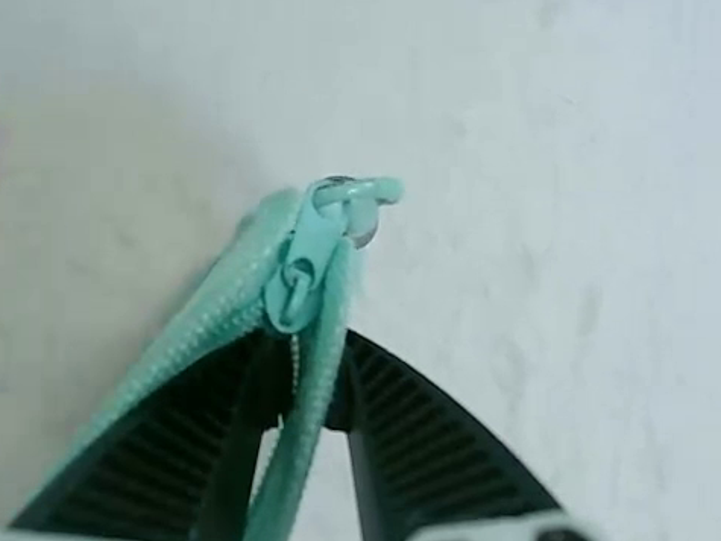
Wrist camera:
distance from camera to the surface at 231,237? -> Estimated at 296 millimeters.
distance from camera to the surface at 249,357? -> Estimated at 122 millimeters.
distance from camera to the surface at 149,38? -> Estimated at 293 millimeters.
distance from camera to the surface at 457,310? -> Estimated at 304 millimeters.
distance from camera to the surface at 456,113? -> Estimated at 303 millimeters.
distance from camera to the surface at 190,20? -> Estimated at 294 millimeters.
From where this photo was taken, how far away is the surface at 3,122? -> Approximately 288 millimeters.
